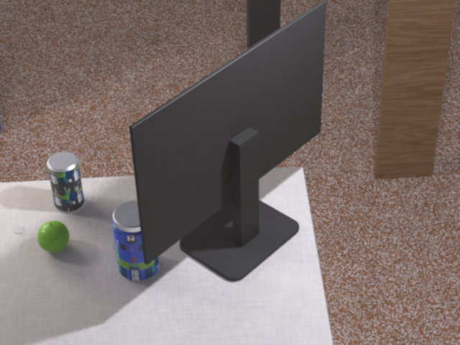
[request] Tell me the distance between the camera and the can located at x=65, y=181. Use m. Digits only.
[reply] 2.15
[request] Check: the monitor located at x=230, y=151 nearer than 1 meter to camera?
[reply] No.
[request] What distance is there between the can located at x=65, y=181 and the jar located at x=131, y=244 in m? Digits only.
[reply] 0.26
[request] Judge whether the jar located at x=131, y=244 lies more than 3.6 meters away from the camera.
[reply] No.
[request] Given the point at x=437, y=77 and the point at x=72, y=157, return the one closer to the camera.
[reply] point at x=72, y=157
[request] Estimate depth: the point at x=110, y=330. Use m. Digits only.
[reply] 1.95
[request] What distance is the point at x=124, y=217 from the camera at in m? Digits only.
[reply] 1.97
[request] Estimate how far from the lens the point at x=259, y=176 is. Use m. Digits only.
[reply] 2.08
